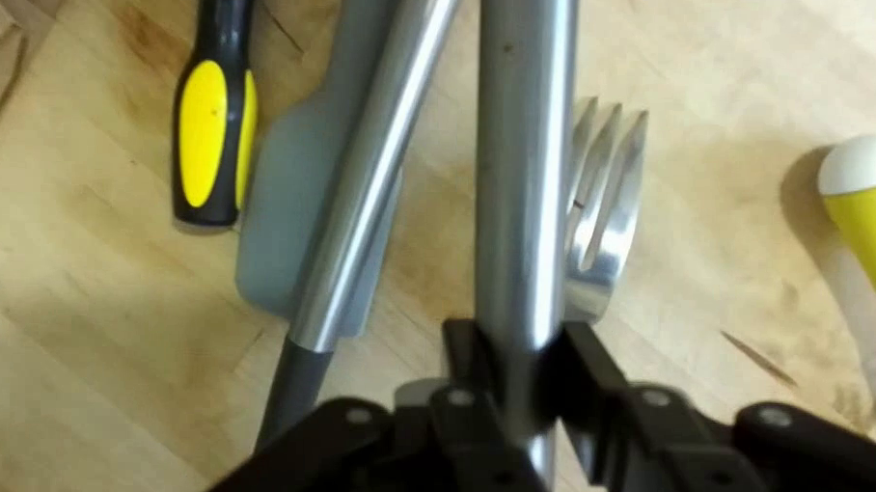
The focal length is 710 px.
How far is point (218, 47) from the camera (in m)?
0.23
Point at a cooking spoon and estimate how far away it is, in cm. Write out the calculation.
Position in the image: (528, 157)
Endpoints: (477, 209), (567, 211)
Size in the image = sqrt((567 - 477)^2 + (211 - 209)^2) = 90 px
Actual size: about 1.9 cm
Distance from the camera = focal length * actual size / size in the image = 710 * 1.9 / 90 = 15.0 cm
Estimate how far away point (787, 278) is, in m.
0.25
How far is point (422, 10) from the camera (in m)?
0.23
